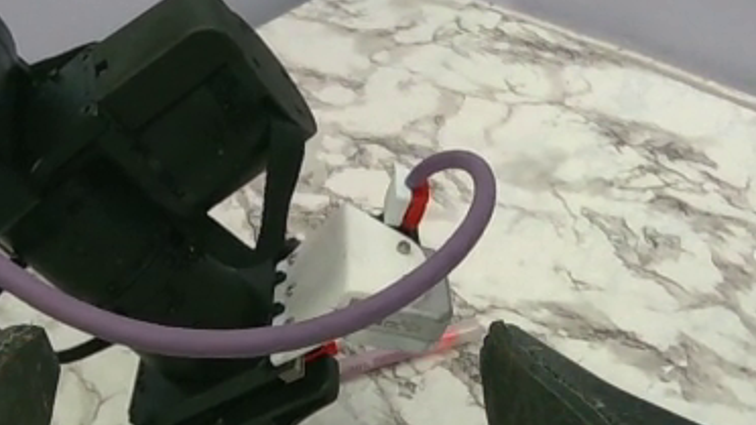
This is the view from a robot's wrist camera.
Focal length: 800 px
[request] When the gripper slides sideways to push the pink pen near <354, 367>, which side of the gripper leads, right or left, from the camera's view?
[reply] right
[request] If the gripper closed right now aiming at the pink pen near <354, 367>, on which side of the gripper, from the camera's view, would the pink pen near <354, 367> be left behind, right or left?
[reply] right
